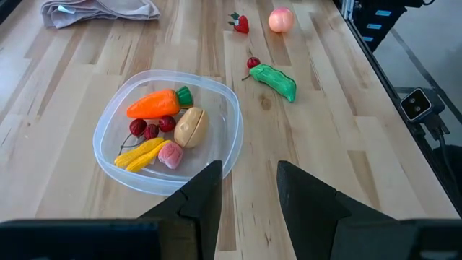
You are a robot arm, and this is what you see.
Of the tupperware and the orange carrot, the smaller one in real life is the orange carrot.
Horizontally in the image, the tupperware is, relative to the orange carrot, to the right.
